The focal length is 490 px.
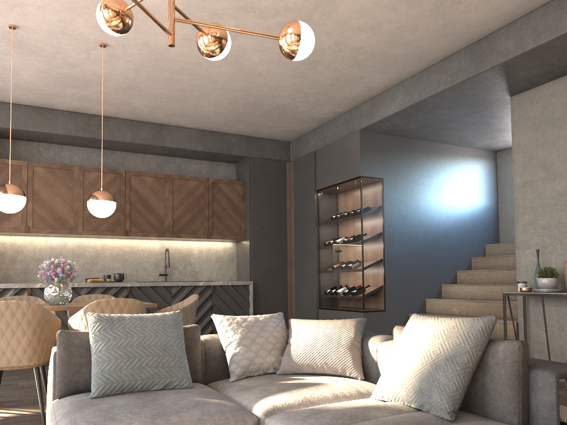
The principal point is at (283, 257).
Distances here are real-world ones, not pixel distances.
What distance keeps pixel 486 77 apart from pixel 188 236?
163 inches

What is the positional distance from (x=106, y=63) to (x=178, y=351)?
3.34 metres

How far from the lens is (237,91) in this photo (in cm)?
541

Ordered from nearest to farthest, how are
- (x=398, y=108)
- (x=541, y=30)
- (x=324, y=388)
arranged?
(x=324, y=388)
(x=541, y=30)
(x=398, y=108)

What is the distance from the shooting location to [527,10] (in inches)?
152

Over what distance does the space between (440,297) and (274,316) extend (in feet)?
12.3

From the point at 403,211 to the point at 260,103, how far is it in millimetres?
2191

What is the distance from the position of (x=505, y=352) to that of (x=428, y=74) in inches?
144

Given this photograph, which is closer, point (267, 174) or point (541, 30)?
point (541, 30)

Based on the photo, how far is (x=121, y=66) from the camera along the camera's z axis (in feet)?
15.6

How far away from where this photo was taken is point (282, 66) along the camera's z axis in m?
4.80

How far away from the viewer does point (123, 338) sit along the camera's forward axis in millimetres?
2569

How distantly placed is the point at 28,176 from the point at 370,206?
13.5ft

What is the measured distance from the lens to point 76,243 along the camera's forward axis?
21.0ft

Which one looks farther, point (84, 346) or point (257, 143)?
point (257, 143)

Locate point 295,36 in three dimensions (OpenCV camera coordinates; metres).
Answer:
(0.06, -1.10, 2.44)

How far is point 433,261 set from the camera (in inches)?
249

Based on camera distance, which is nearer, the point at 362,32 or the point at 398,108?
the point at 362,32

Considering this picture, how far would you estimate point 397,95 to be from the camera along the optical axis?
17.3 feet

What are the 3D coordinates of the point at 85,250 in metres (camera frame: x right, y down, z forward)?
(-2.61, -0.08, 6.44)

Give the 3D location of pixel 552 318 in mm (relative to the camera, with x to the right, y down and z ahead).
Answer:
(2454, 558, 4455)

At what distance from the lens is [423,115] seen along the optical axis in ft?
17.7

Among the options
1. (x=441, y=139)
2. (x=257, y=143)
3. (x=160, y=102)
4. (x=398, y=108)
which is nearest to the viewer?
(x=398, y=108)
